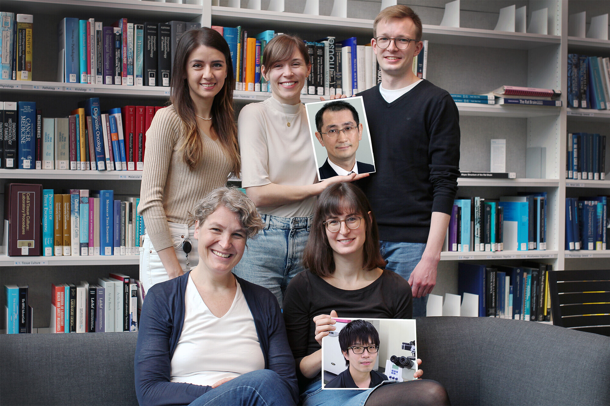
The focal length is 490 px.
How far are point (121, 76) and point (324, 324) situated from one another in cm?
171

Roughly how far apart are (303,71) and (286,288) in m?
0.77

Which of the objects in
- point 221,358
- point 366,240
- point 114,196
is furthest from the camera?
point 114,196

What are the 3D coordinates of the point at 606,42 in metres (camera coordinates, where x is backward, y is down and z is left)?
(-3.14, -1.03, -1.92)

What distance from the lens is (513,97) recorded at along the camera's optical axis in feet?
9.66

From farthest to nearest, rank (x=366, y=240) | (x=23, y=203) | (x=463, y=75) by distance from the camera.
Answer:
(x=463, y=75) > (x=23, y=203) > (x=366, y=240)

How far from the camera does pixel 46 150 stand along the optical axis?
94.0 inches

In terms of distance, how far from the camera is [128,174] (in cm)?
245

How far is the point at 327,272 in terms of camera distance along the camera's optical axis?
5.41ft

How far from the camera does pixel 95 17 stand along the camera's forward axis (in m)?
2.62

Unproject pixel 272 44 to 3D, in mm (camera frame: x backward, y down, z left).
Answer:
(-1755, -565, 117)

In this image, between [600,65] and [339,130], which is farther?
[600,65]

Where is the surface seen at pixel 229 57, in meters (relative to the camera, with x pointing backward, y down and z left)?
(-1.80, -0.53, 0.27)

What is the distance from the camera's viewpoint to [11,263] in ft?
7.62

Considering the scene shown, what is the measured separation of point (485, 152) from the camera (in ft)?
11.1

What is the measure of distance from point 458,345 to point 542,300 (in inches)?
63.4

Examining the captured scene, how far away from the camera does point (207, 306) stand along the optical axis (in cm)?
147

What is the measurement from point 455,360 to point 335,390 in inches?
23.2

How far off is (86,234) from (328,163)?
136cm

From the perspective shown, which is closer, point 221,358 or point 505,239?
point 221,358

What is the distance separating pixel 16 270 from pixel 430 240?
86.0 inches

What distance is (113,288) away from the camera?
2492 millimetres

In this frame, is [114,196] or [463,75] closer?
[114,196]
